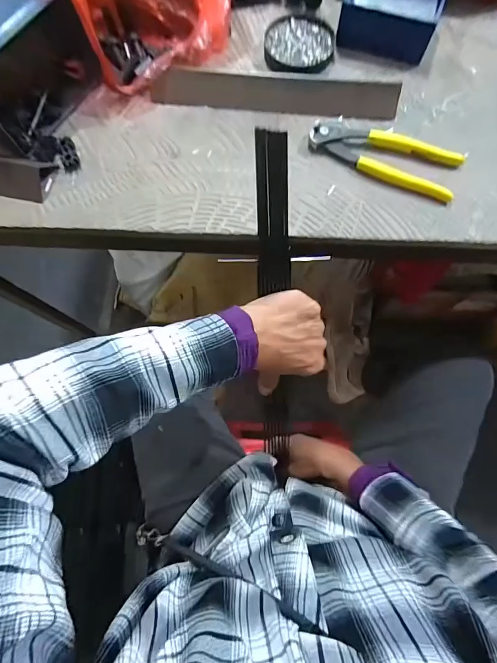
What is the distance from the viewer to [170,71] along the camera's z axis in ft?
1.337

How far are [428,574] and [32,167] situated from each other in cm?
51.2

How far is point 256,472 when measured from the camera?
0.449 meters

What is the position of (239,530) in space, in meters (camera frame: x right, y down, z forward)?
(-0.010, 0.210, 0.368)

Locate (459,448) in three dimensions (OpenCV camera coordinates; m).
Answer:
(0.299, 0.167, 0.496)

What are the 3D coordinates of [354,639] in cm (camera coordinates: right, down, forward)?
(6.3, 18.4, 20.6)

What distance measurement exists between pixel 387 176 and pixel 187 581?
1.429ft

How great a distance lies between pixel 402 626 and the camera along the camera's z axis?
211 millimetres

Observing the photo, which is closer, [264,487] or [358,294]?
[264,487]

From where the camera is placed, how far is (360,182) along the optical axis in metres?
0.390

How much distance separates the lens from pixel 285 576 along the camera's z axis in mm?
266

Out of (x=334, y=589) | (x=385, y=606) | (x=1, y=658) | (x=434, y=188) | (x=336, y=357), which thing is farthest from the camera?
(x=336, y=357)

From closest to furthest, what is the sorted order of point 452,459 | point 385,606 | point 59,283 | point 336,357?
point 385,606, point 452,459, point 336,357, point 59,283

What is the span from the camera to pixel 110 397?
213mm

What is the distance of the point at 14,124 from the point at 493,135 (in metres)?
0.531

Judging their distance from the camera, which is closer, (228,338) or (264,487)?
(228,338)

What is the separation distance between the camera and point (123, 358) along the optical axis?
0.223 meters

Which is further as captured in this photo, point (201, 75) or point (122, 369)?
point (201, 75)

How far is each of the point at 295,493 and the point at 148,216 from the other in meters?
0.364

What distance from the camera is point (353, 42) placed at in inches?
17.46

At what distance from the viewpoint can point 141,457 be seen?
0.482 m

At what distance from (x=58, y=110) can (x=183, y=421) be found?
412 mm

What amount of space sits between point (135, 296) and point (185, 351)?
3.138 feet
